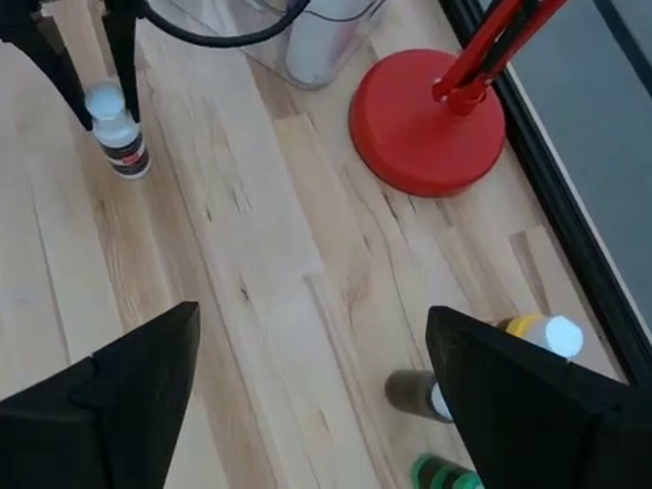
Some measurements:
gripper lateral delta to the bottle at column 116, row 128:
Left 122 millimeters
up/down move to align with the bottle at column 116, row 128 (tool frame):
Up 25 millimeters
